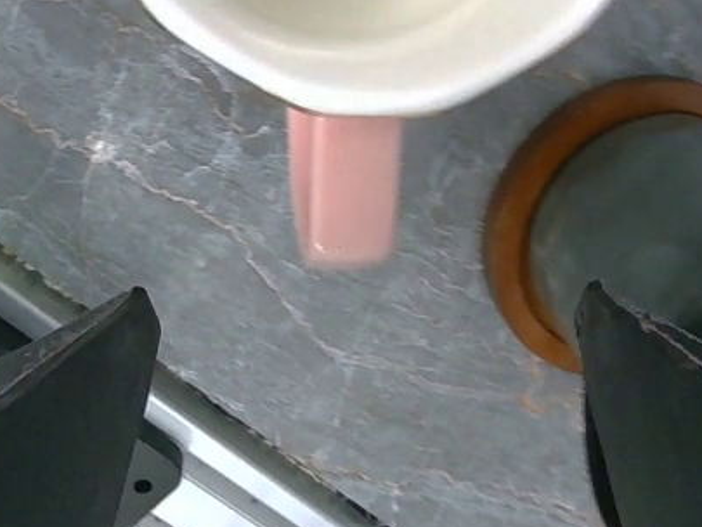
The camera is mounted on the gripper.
What is the Euclidean distance between pixel (160,35) and pixel (153,267) in centimetres? Number only.
7.4
What's the distance to pixel (351,182) from the camera position in centimetres? Number only.
12.5
depth from camera for pixel (160,35)
(in centimetres) Number only.
21.2
